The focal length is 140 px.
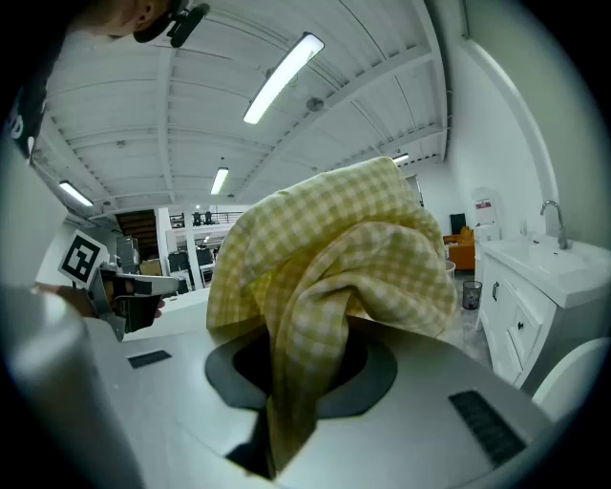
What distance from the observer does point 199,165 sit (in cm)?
236.2

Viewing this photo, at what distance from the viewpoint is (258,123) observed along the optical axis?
178.6cm

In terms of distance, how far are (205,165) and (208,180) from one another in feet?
2.16

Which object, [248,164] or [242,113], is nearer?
[242,113]

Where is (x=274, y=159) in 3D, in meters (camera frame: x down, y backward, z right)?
(-1.637, -2.616, -0.621)

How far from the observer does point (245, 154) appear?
8.174 feet

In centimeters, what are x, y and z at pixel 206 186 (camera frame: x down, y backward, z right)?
(-149.0, -330.0, -266.3)

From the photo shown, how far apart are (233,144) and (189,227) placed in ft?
9.39

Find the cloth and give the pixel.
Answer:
(334, 277)

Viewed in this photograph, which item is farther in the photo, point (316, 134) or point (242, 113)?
point (316, 134)

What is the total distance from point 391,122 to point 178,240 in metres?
7.18

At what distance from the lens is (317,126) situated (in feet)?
6.85

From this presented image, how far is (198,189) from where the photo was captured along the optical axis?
10.840 ft

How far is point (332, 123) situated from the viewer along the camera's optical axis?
2.05 metres

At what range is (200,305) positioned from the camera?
1.38m

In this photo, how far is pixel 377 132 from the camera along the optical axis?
231.8 centimetres

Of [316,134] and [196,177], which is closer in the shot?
[316,134]

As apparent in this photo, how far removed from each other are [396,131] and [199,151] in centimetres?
385.0
